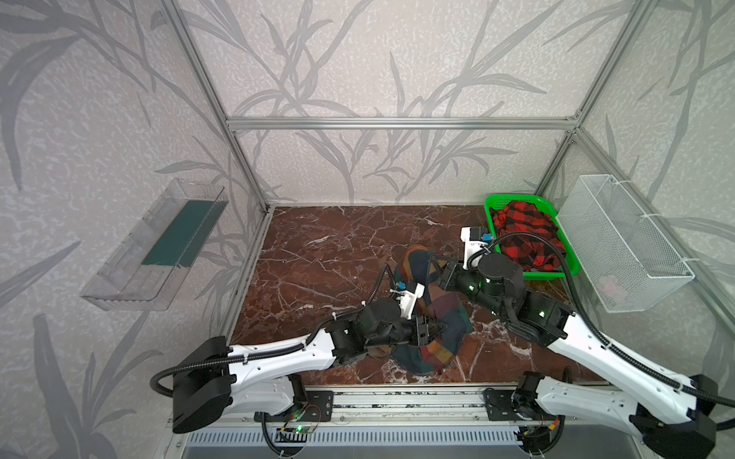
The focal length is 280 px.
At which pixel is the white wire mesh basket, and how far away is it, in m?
(619, 264), 0.806 m
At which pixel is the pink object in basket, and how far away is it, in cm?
(609, 284), 75.6 cm
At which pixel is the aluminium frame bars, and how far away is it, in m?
(581, 141), 0.970 m
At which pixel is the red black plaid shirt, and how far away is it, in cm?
(509, 218), 110.4 cm
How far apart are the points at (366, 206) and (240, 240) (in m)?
0.526
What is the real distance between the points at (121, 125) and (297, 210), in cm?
67.3
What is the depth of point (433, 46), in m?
0.815
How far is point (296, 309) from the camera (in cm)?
94.2
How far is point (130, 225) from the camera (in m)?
0.635
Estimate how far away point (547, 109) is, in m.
0.961
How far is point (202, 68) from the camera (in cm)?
82.7
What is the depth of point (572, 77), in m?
0.881
